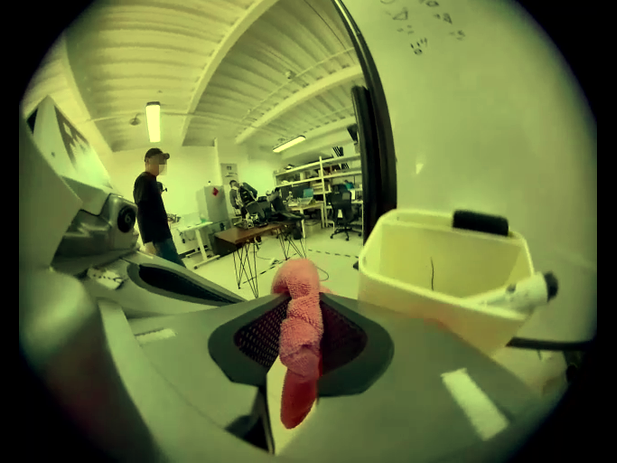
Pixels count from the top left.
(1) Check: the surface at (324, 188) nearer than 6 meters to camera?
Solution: yes
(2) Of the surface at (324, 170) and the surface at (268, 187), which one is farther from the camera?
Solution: surface at (268, 187)
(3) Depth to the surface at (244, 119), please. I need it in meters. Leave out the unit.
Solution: 2.12
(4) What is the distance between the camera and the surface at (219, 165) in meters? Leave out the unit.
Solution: 2.51
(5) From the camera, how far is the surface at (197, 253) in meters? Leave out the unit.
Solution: 2.44
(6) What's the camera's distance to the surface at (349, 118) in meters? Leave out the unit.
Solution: 2.46
